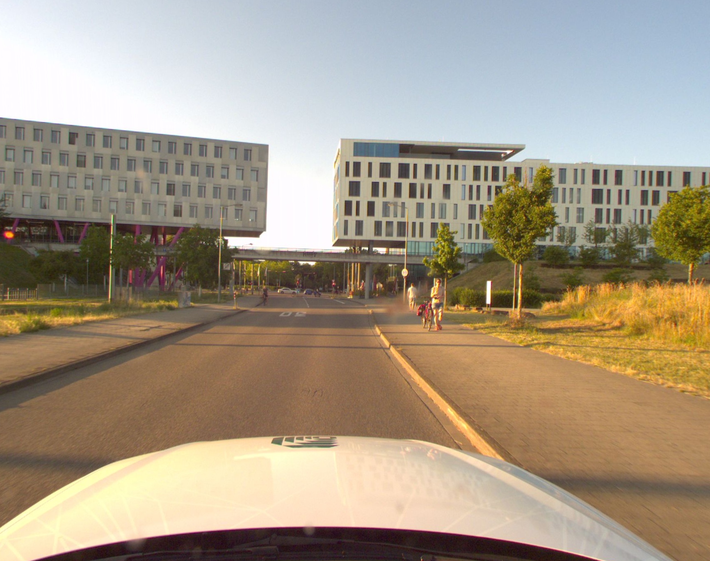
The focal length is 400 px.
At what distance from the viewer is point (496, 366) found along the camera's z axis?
784 centimetres

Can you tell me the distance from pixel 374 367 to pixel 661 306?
39.0 ft

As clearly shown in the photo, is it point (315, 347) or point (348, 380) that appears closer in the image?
point (348, 380)

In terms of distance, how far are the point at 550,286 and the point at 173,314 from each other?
39.9 m

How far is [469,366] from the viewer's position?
7849 millimetres

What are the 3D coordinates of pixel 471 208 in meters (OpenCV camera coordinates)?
(20.01, -12.55, 75.03)

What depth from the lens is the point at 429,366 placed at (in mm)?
7738

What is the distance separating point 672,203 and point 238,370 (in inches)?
798

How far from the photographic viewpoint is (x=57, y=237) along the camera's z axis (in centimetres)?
6057

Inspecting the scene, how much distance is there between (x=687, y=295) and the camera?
14.0 metres

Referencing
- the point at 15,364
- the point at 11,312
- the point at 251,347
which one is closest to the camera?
the point at 15,364

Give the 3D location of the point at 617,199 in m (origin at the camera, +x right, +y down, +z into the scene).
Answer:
(45.81, -14.17, 78.86)

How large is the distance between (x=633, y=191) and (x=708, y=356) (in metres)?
82.5

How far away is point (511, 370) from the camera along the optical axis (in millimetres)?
7522

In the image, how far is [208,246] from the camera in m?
40.4

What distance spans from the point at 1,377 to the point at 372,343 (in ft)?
27.9

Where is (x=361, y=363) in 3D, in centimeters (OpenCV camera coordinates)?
(9, 173, 847)

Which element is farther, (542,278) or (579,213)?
(579,213)

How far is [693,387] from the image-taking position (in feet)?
21.6

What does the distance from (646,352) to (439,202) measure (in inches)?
2609

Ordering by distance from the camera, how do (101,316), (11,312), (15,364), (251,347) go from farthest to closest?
(11,312) → (101,316) → (251,347) → (15,364)

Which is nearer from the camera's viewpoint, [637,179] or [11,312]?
[11,312]

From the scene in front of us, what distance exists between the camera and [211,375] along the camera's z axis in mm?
6878
